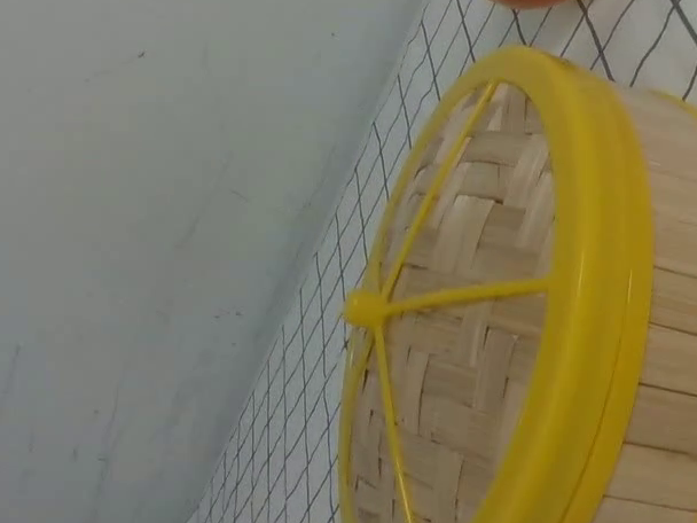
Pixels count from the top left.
Estimate, in the real 3D scene, the distance from the spot at (461, 119) to the spot at (649, 134). [centimeters] A rough figure will do. 9 cm
Estimate the distance from the camera to the basket wall at (679, 337). [centimeters] A rough figure will do. 32 cm
Along the viewing direction, how far away is the lid at (460, 315) in centimeters? A rough figure will do. 36 cm
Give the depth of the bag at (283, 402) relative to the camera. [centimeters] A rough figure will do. Not in the image
